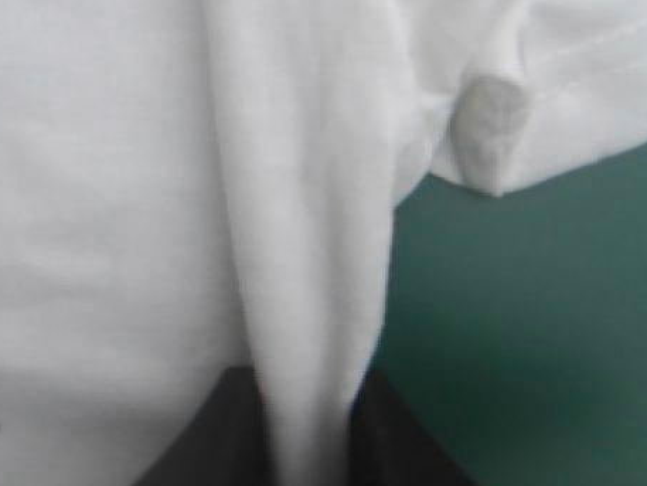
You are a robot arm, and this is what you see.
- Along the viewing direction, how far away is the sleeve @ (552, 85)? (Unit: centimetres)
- 11.2 centimetres
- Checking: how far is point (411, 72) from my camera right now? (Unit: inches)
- 4.3 inches
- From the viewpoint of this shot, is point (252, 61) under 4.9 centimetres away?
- No
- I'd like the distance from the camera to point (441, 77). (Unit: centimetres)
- 11.1 centimetres
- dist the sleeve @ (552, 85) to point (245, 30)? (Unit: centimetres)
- 4.9 centimetres
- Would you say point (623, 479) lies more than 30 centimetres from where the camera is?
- No
